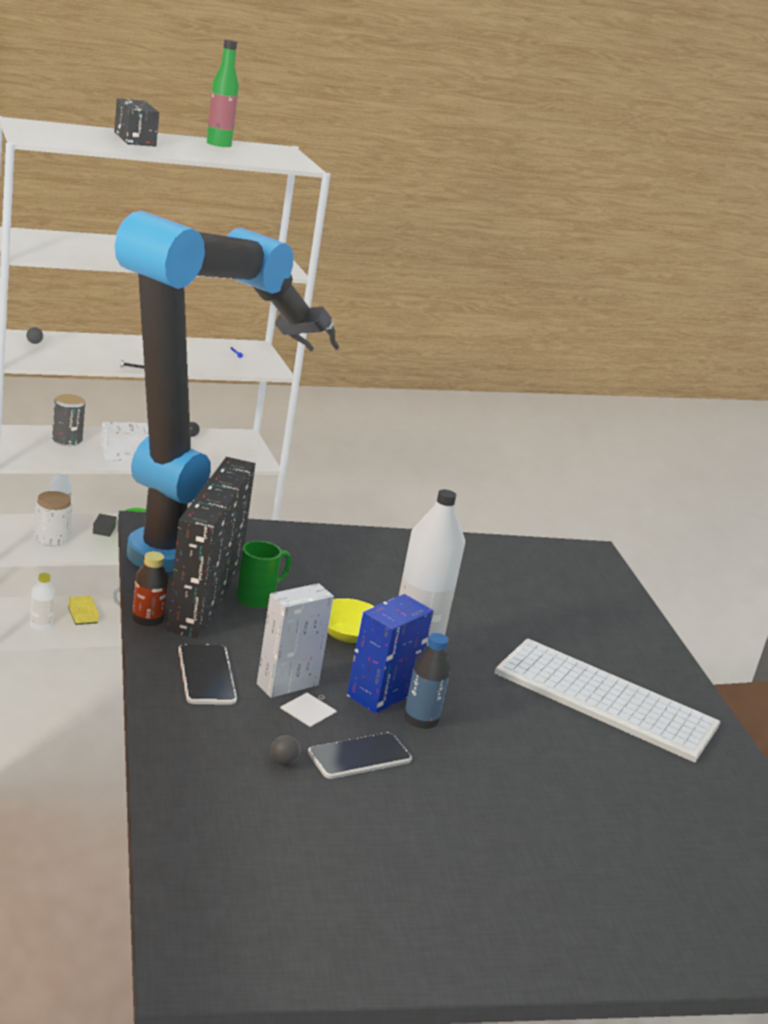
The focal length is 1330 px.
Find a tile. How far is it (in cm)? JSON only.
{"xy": [308, 709], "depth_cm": 205.5}
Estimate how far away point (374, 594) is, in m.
2.420
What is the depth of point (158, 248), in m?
2.031
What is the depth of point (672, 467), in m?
5.184
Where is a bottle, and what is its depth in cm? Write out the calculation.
Location: (150, 591)
Edges: (146, 625), (155, 552)
Size in the image = √((155 - 146)² + (625 - 552)²) = 74 px
Real size ≈ 12.6 cm
Distance from the camera = focal length · real size / size in the image = 1330 · 12.6 / 74 = 226.5 cm
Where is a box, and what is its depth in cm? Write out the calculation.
Location: (388, 651)
Edges: (376, 713), (401, 595)
Size in the image = √((401 - 376)² + (713 - 595)²) = 121 px
Real size ≈ 18.9 cm
Distance from the camera = focal length · real size / size in the image = 1330 · 18.9 / 121 = 207.7 cm
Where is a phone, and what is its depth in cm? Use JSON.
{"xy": [359, 755], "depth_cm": 196.1}
